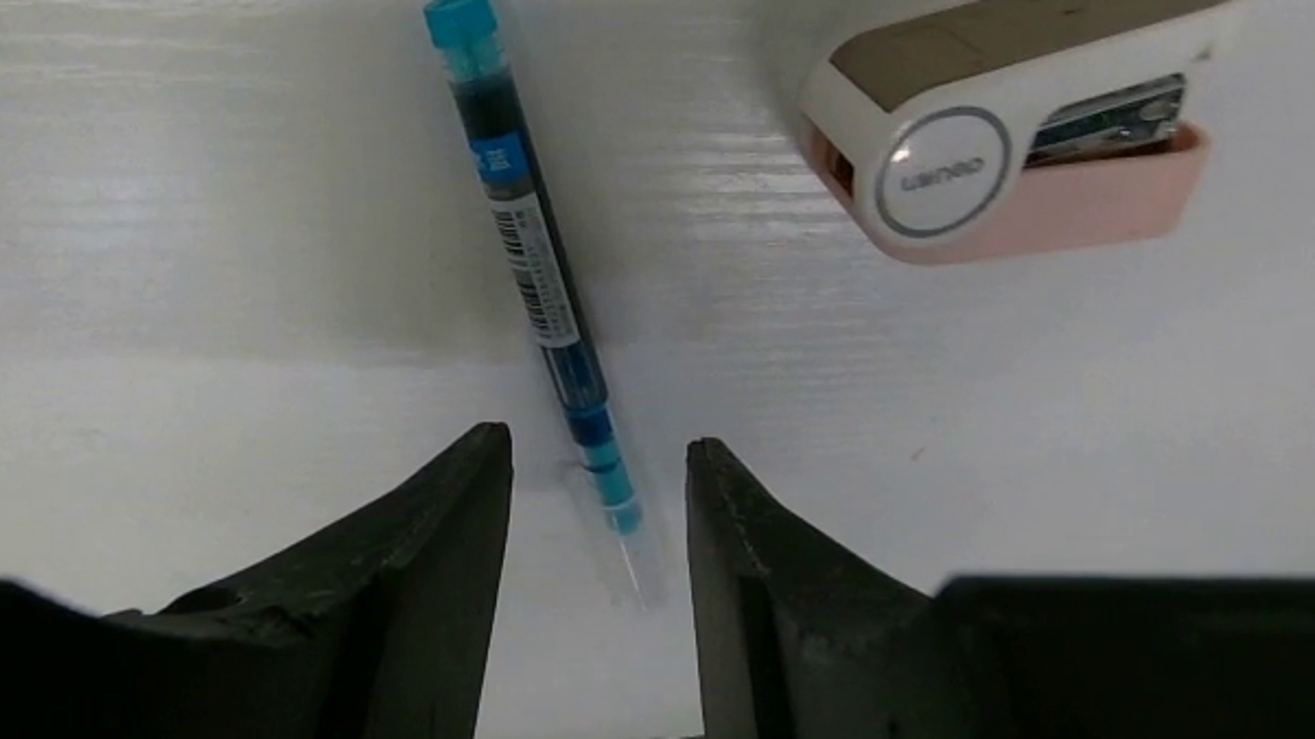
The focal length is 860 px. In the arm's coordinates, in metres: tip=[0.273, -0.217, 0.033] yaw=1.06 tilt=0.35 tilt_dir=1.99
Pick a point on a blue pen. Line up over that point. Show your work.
Blue pen: pixel (460, 20)
Spot straight below the gripper: (578, 393)
Gap right in the picture ≈ -0.014 m
Gap up in the picture ≈ 0.069 m
Picture right, in the arm's axes = (cos(yaw), sin(yaw)) = (cos(1.06), sin(1.06)) = (0.489, 0.872)
Picture up, in the arm's axes = (-sin(yaw), cos(yaw)) = (-0.872, 0.489)
Move = gap right × picture right + gap up × picture up = -0.014 × (0.489, 0.872) + 0.069 × (-0.872, 0.489) = (-0.067, 0.022) m
Goal = tip + move = (0.273, -0.217) + (-0.067, 0.022) = (0.206, -0.195) m
Distance to move = √((-0.067)² + 0.022²) = 0.071 m
Lined up before moving (within 0.02 m)? 0.071 ≥ 0.02, so no
